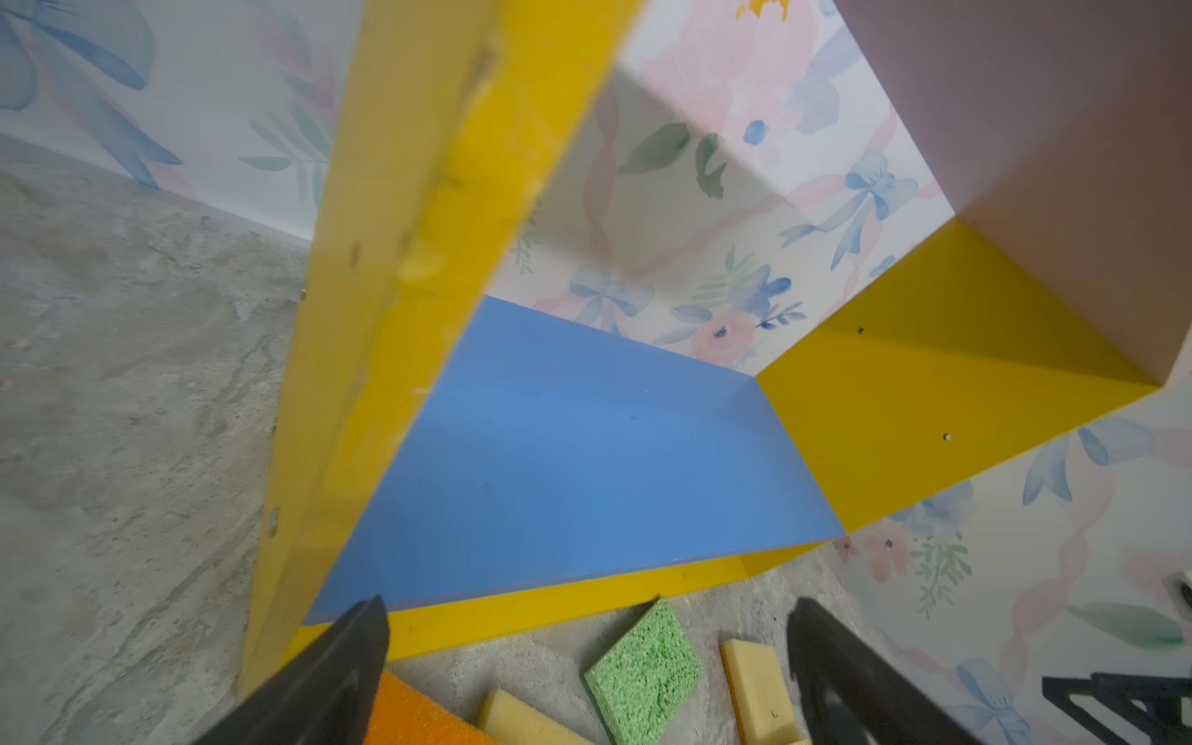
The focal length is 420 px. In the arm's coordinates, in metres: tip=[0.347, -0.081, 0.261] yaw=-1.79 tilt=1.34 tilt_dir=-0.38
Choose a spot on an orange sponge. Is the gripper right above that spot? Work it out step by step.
Orange sponge: pixel (413, 716)
Where the gripper would land: below the picture
Offset right in the picture ~ 0.030 m
Offset up in the picture ~ 0.022 m
Picture right, in the arm's axes = (cos(yaw), sin(yaw)) = (cos(-1.79), sin(-1.79)) = (-0.217, -0.976)
Picture up, in the arm's axes = (-sin(yaw), cos(yaw)) = (0.976, -0.217)
Move = offset right * picture right + offset up * picture up = 0.030 * (-0.217, -0.976) + 0.022 * (0.976, -0.217) = (0.015, -0.034) m
New position = tip + move = (0.347, -0.081) + (0.015, -0.034) = (0.362, -0.115) m
Distance to move = sqrt(0.015**2 + (-0.034)**2) = 0.037 m
Lined up (within 0.02 m)? 0.037 >= 0.02, so no
